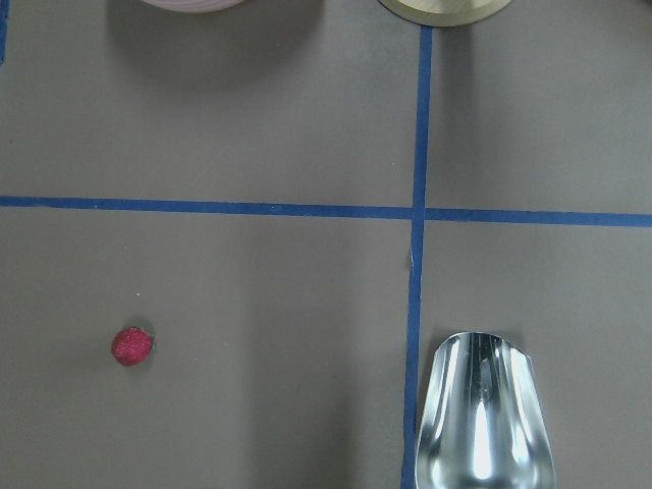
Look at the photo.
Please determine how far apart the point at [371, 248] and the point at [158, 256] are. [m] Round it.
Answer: 0.19 m or so.
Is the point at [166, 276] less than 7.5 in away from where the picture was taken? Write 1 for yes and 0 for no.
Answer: 0
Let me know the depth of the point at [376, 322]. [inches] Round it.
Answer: I'd estimate 15 in.
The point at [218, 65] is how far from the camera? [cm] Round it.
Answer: The camera is 42 cm from the point at [218, 65].
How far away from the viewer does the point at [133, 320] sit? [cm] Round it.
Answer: Somewhere near 42 cm.
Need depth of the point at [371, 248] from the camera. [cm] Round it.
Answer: Approximately 39 cm.
